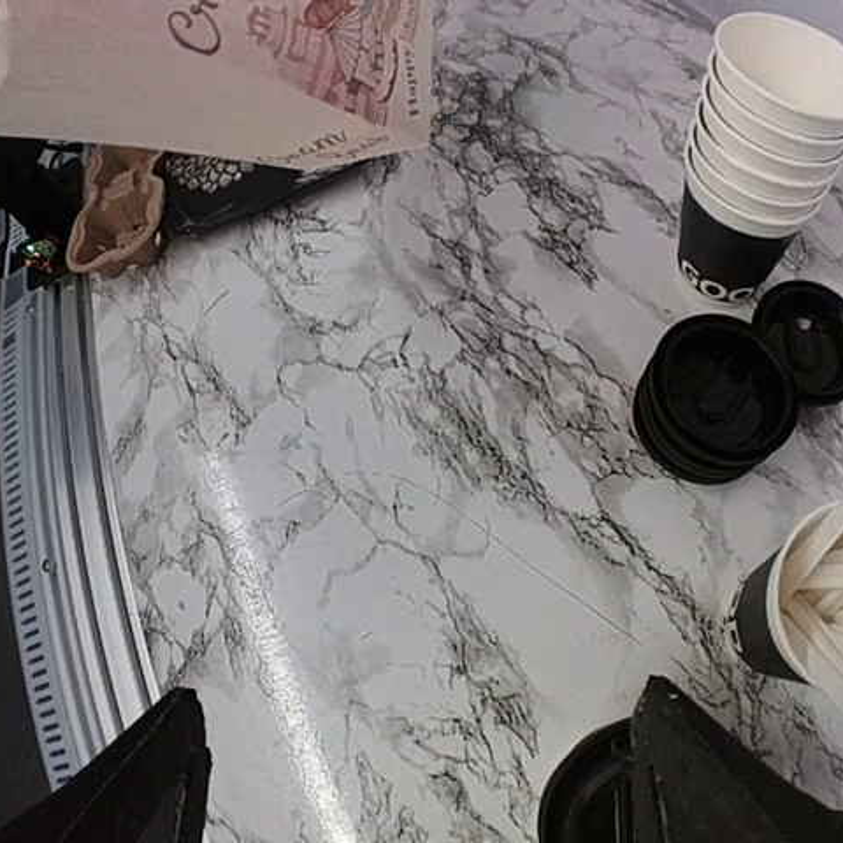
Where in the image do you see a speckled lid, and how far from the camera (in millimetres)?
not in the image
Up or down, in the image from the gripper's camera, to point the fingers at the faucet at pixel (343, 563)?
faucet not visible
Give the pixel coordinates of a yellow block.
not in the image
